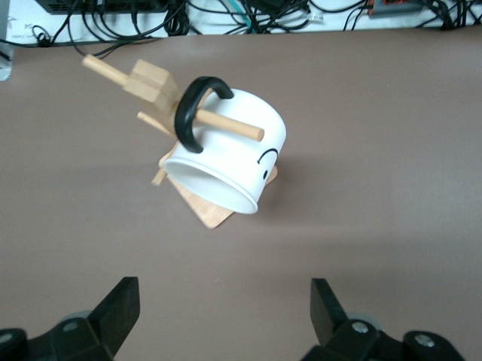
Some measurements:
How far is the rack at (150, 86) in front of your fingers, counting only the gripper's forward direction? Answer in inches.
1.8 in
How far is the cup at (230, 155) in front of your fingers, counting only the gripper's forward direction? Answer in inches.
3.3 in
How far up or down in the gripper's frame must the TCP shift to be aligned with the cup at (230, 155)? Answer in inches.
Up by 3.1 in
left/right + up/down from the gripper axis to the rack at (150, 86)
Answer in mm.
Left by 54 mm and up by 125 mm
